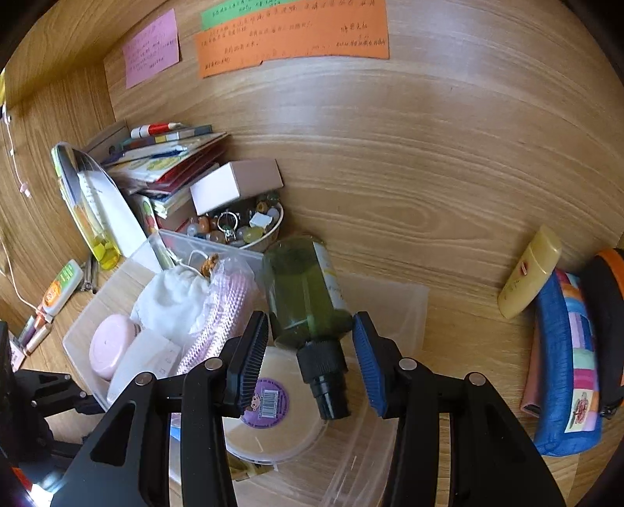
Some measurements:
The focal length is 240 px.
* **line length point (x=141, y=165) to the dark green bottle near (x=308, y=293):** 230 mm
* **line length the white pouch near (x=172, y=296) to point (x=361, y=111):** 222 mm
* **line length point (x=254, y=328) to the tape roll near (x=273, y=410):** 48 mm
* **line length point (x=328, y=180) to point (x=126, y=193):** 225 mm
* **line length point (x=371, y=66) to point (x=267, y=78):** 102 mm
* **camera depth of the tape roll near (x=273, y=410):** 105 mm
